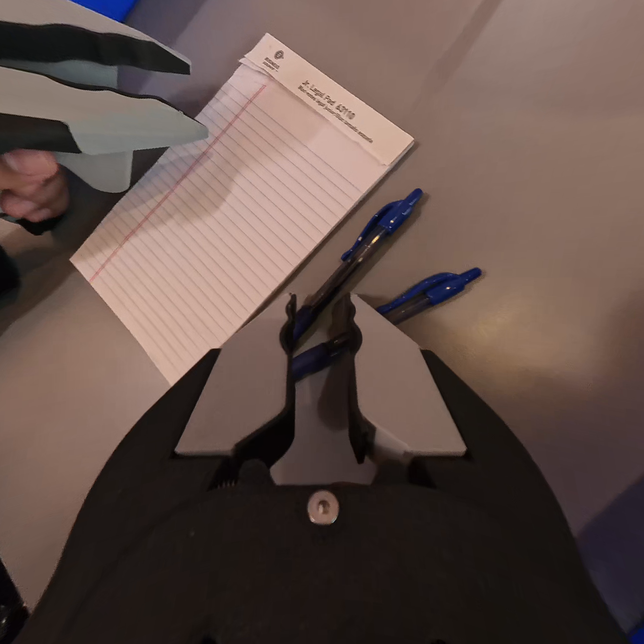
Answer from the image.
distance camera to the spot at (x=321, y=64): 6.8 inches.
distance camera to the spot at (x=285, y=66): 7.0 inches.
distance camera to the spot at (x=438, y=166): 6.0 inches.
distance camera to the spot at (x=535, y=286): 5.4 inches.
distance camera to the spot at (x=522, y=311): 5.4 inches.
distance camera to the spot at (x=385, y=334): 4.0 inches.
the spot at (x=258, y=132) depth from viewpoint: 7.0 inches.
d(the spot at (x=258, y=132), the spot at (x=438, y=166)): 4.6 inches.
